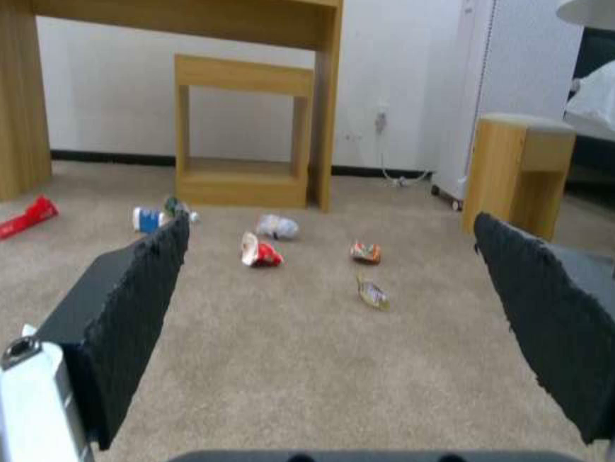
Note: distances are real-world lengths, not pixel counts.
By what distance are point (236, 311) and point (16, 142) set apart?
120.5 centimetres

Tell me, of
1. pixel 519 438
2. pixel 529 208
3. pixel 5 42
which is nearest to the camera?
pixel 519 438

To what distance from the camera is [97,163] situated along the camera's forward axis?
1877 millimetres

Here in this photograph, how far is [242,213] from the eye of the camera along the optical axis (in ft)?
4.791

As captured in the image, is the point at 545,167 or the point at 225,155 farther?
the point at 225,155

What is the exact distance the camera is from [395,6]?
6.718 ft

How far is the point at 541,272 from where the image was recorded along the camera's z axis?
0.094 metres

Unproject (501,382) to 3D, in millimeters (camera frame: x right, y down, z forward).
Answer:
(437, 256, 756)

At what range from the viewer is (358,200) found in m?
1.796

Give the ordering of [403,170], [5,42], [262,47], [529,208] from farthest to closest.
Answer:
[403,170] > [262,47] > [529,208] > [5,42]

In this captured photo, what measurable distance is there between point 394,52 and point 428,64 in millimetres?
244

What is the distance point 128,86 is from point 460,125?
183.0cm

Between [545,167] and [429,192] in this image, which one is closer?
[545,167]

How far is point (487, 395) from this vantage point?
719 mm

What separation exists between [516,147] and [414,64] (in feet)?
3.262

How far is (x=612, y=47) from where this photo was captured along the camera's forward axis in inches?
93.94

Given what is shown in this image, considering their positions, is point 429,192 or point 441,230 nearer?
point 441,230

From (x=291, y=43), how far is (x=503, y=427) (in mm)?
1521

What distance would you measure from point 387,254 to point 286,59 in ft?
3.981

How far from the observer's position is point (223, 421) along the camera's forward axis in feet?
1.969

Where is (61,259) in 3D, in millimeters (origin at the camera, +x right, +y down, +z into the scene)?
(-740, 64, 998)

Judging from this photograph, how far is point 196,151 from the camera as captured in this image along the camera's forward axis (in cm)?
199.5

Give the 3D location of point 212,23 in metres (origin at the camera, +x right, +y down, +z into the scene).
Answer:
(-0.455, -0.743, 1.586)
